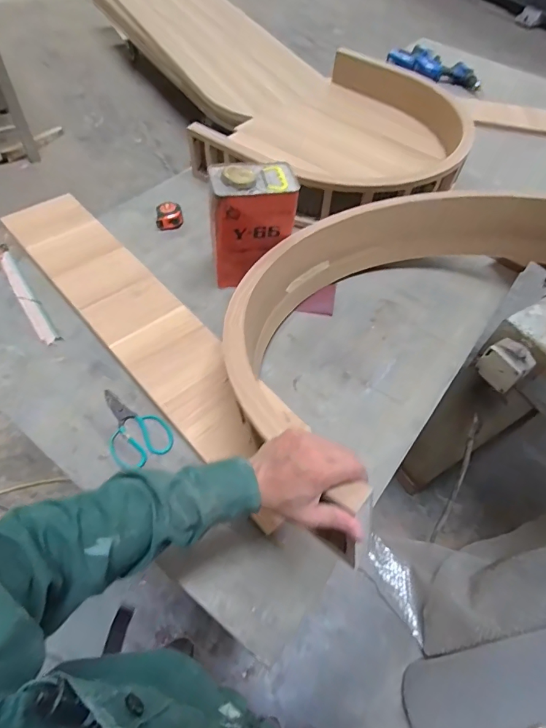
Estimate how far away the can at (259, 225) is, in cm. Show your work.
Edges: (235, 163), (235, 287)
Actual size ≈ 26.6 cm
Apparent size = 287 − 163 = 124 px
Focal length ≈ 420 px
Distance from the camera = focal length × actual size ÷ apparent size = 420 × 26.6 ÷ 124 = 90.1 cm
